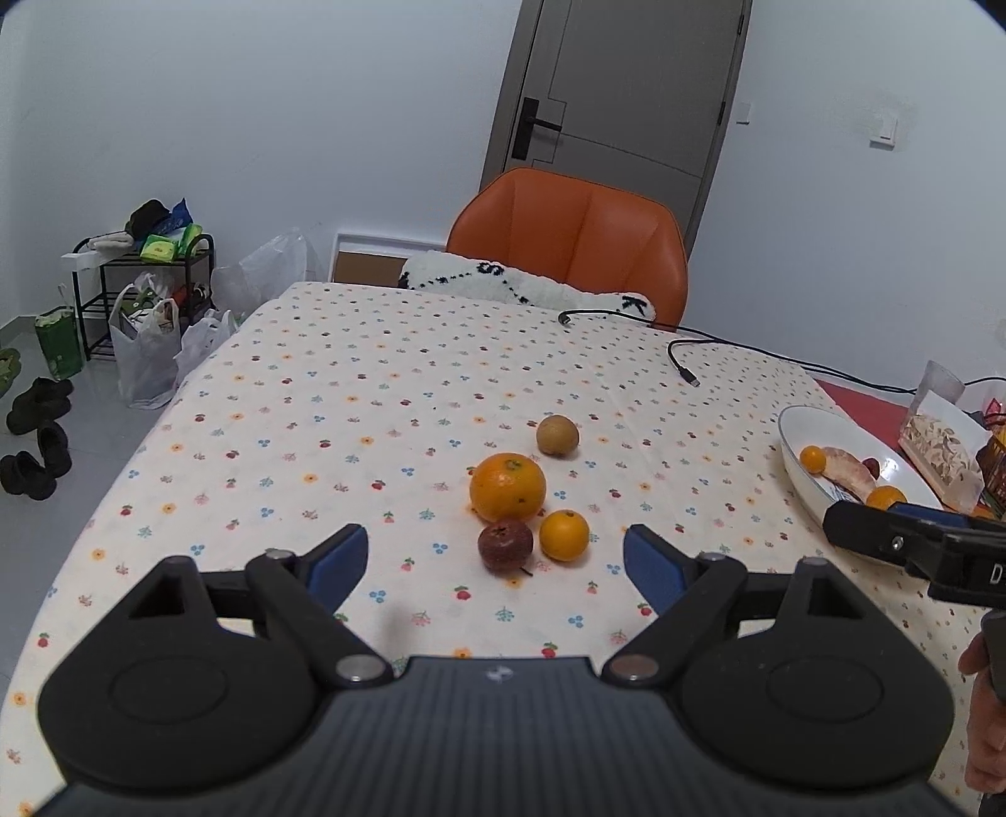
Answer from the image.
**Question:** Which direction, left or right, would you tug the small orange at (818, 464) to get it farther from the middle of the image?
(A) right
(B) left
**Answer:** (A)

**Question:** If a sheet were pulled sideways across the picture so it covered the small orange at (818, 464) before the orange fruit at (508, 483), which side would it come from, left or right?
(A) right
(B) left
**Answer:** (A)

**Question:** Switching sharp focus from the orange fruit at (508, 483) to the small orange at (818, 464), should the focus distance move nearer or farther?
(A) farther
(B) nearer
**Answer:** (A)

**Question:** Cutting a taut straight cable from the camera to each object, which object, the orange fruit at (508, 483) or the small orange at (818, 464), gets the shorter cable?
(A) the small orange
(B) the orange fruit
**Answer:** (B)

